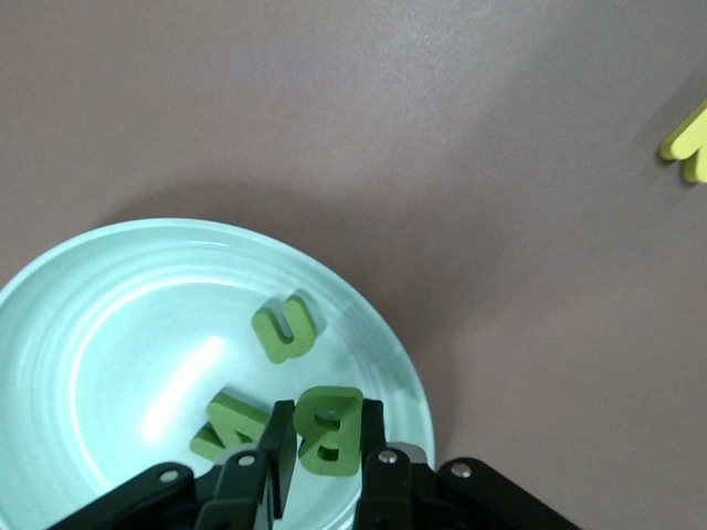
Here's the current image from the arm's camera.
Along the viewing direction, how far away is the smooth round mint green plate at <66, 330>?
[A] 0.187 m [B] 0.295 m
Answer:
[A] 0.187 m
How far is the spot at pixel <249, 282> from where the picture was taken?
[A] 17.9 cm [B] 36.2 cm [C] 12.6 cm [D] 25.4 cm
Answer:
[A] 17.9 cm
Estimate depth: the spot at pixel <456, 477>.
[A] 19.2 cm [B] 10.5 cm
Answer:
[B] 10.5 cm
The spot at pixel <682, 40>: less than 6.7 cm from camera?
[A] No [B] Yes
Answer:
[A] No
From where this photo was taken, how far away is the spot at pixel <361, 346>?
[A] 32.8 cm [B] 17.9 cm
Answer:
[B] 17.9 cm
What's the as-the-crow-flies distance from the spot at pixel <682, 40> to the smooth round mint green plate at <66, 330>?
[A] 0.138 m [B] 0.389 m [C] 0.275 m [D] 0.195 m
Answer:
[C] 0.275 m
